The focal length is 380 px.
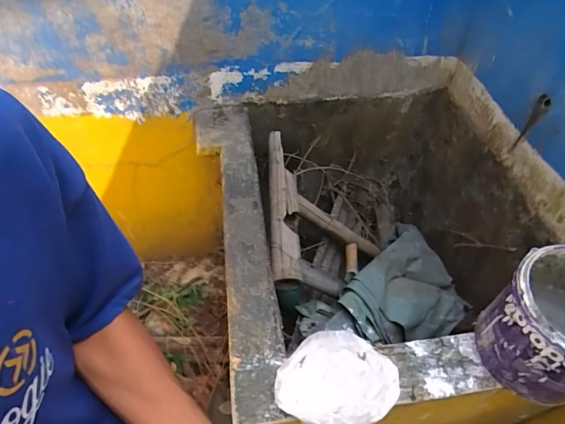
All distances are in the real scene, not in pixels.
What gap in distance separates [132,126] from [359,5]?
741 mm

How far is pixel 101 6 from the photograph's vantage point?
2.856 feet

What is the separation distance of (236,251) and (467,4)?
2.874 feet

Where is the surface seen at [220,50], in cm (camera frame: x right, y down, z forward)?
(-16.2, -42.1, 99.7)

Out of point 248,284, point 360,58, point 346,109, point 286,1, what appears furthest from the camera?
point 346,109

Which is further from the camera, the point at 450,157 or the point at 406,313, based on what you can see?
the point at 450,157

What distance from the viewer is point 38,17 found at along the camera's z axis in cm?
87.0

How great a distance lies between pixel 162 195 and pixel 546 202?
3.827 ft

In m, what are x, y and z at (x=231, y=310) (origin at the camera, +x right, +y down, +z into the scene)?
(-0.096, 0.185, 0.717)

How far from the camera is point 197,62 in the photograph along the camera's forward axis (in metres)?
1.005

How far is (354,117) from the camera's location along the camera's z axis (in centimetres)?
121.5

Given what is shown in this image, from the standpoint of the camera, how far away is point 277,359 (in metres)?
0.649

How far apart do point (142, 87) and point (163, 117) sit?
11.8 centimetres

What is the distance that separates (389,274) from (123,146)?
0.902m

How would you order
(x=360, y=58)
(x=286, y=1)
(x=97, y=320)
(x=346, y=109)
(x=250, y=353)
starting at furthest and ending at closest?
(x=346, y=109)
(x=360, y=58)
(x=286, y=1)
(x=250, y=353)
(x=97, y=320)

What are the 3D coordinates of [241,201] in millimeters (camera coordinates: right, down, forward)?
(-96, -25, 887)

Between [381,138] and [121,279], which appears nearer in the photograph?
[121,279]

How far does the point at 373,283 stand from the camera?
97.6cm

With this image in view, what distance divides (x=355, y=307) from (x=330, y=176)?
0.525m

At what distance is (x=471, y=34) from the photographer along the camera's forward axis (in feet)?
3.480

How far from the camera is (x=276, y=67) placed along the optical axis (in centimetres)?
104.7

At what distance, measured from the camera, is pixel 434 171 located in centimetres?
133.4

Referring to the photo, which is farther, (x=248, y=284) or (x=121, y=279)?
(x=248, y=284)
